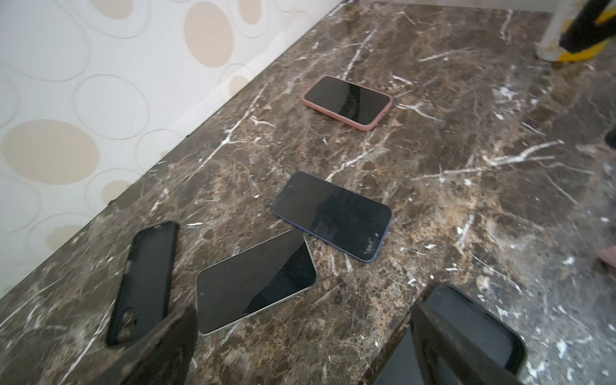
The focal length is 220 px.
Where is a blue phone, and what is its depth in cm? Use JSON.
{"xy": [333, 215], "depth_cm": 26.9}
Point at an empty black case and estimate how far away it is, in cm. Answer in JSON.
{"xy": [143, 283], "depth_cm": 29.5}
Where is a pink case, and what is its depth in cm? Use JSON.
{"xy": [348, 101], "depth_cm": 36.2}
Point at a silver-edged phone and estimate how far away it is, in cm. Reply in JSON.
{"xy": [253, 283], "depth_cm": 25.2}
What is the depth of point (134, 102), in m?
0.398
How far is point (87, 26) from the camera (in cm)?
32.4
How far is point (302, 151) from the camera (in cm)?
34.8
